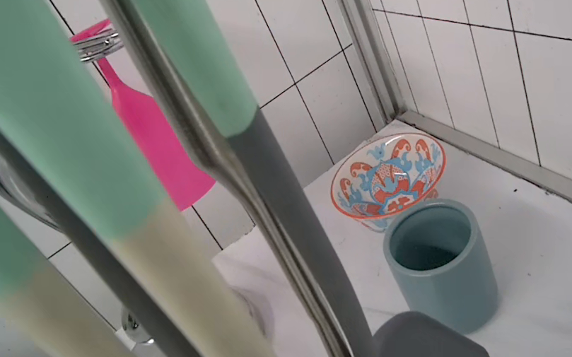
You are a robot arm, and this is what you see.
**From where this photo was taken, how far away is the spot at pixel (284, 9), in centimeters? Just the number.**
59.2

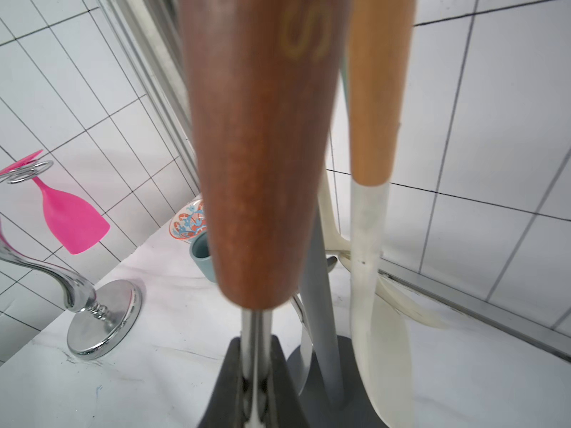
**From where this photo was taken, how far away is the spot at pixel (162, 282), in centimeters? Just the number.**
47.8

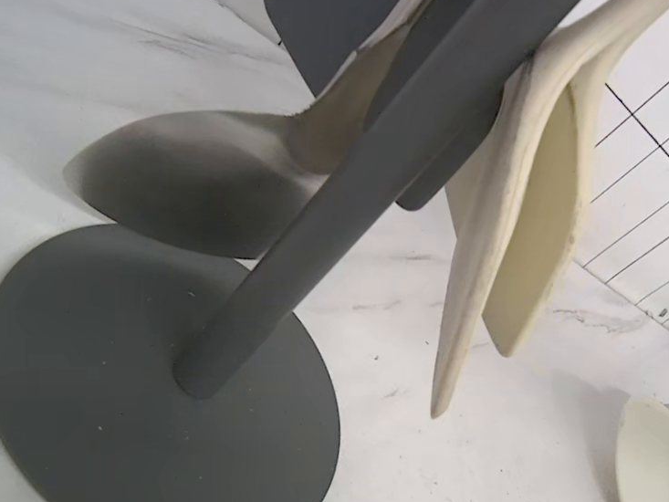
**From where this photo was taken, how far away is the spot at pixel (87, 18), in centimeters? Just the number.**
35.1

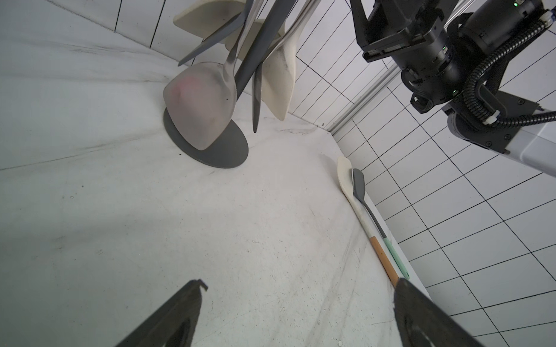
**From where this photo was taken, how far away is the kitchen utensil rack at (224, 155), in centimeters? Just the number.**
33.3

